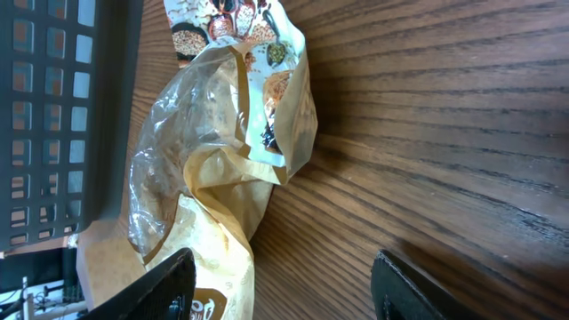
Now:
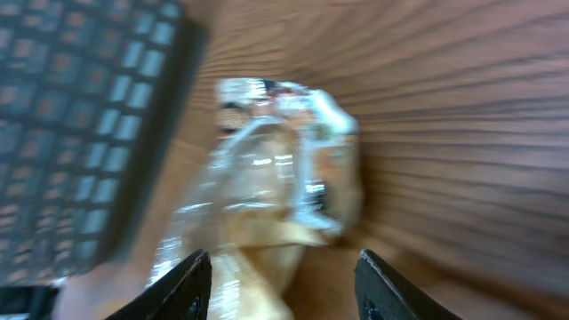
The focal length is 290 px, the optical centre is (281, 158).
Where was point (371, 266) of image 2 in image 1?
on the gripper
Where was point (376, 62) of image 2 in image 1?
out of view
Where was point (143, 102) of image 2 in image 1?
[91, 55]
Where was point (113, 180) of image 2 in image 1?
[83, 140]
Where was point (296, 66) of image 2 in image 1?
out of view
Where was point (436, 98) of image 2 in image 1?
out of view
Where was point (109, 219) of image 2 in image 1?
[90, 178]
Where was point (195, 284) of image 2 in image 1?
on the gripper
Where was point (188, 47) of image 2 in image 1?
out of view
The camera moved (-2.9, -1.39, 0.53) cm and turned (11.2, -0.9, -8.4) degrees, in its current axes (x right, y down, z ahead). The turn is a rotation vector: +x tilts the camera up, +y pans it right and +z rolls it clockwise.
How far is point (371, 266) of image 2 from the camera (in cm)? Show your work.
Match in image 1: it moves with the camera, so can't triangulate
Depth by eye ≈ 8.0 cm
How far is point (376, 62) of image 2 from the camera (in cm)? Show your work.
Match in image 1: out of view, so can't triangulate
Depth by eye ≈ 15.8 cm
